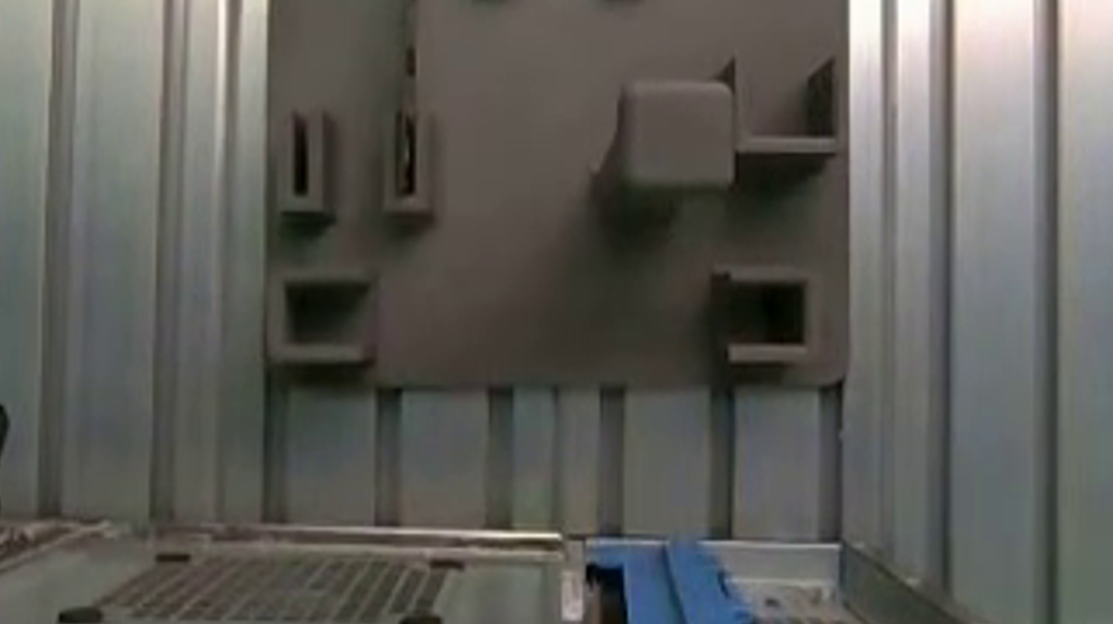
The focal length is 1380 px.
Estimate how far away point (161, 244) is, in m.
0.486
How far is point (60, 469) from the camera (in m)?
0.481
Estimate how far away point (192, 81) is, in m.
0.489
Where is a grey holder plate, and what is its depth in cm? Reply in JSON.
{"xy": [556, 91], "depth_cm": 48.6}
